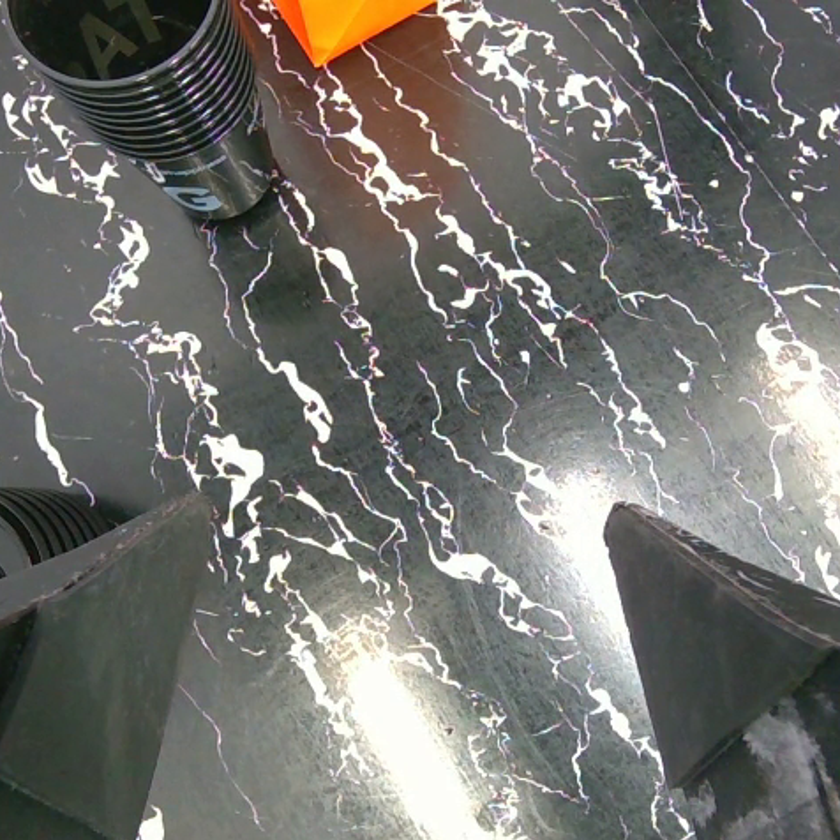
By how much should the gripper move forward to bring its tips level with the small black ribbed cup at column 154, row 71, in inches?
7.9

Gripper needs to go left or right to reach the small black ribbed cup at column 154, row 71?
left

